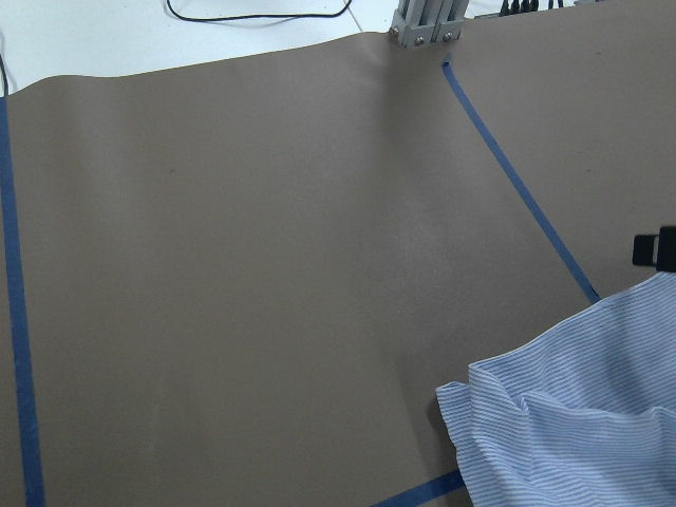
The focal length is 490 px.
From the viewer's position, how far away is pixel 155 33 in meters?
0.62

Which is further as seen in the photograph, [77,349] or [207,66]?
[207,66]

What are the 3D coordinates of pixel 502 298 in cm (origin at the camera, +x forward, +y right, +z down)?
(37.1, 12.3, 3.2)

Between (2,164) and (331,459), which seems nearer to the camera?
(331,459)

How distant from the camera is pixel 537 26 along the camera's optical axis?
539 mm

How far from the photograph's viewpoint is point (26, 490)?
27.7 centimetres

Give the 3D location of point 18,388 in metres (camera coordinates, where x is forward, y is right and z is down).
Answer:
(0.303, -0.198, 0.082)

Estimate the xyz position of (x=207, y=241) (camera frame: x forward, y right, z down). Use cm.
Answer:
(36.6, -9.8, -1.1)

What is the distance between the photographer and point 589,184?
0.43 metres

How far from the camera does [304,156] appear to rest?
0.41 meters

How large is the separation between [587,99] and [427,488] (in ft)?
1.32

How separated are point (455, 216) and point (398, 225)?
1.96 inches

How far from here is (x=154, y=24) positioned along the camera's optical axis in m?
0.63

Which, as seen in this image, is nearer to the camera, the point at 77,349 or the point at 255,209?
the point at 77,349

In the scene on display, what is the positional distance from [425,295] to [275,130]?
19.2 cm

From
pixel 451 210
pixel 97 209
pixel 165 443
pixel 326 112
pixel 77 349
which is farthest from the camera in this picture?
pixel 326 112

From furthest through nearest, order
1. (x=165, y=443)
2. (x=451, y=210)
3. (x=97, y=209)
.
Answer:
(x=451, y=210), (x=97, y=209), (x=165, y=443)

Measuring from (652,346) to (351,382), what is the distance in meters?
0.22

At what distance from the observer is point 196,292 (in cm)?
34.6

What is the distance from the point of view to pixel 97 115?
0.41 m

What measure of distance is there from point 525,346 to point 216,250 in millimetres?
232

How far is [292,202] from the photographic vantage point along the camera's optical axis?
391 mm

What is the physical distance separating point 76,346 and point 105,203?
0.11m
